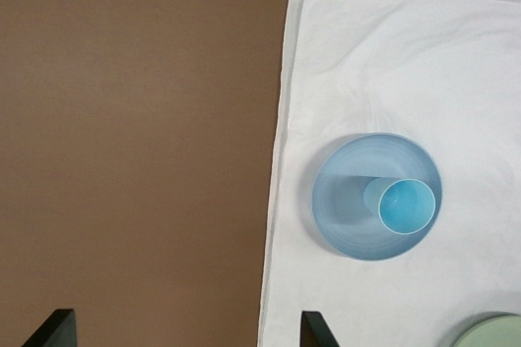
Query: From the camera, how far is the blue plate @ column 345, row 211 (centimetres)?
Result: 59.6 cm
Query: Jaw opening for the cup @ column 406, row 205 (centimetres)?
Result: 9.6 cm
